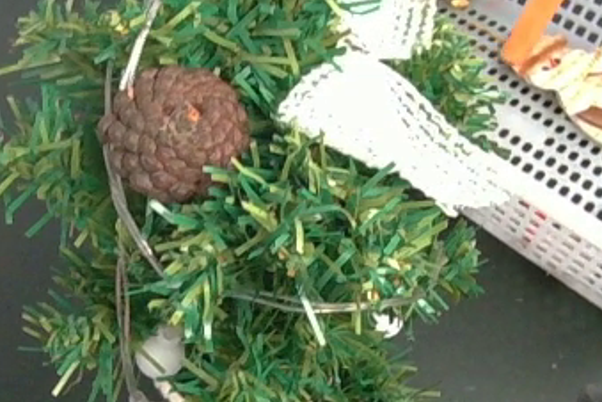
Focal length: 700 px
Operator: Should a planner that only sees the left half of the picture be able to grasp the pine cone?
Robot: yes
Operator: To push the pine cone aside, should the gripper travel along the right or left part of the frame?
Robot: left
